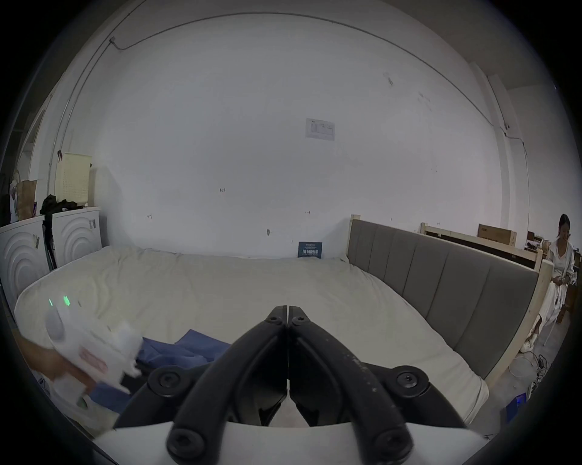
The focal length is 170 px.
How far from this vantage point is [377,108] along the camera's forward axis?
1131 mm

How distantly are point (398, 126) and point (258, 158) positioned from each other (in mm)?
1295

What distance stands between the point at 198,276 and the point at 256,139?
3.158ft

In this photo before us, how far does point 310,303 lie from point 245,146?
1067mm

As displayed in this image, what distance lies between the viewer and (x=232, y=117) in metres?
1.031

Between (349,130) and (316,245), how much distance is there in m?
0.950

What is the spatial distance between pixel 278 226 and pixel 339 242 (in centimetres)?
47.6

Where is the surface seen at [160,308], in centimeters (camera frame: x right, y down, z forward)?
(-46.3, 26.9, 45.5)

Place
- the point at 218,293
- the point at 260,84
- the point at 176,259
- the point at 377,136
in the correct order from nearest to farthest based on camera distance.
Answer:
1. the point at 218,293
2. the point at 176,259
3. the point at 260,84
4. the point at 377,136

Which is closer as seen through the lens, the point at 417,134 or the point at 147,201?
the point at 147,201

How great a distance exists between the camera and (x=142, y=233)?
1.075 meters

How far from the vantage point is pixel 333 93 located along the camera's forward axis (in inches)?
42.35

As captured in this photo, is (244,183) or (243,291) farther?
(244,183)

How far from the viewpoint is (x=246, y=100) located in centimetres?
101.7

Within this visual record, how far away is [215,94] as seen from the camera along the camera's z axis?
97.1 cm

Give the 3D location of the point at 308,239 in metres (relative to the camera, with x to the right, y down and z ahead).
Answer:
(0.125, 0.048, 1.251)

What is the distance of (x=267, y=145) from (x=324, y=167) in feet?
1.444

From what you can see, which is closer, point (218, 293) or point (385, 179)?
point (218, 293)

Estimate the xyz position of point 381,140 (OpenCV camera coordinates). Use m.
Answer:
(0.758, -0.786, 1.187)

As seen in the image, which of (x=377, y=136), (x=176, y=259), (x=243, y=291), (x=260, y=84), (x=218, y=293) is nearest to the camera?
(x=218, y=293)

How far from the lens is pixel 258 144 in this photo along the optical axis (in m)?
1.096

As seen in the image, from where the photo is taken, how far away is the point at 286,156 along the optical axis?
113.4cm

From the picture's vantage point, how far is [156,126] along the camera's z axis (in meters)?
0.944
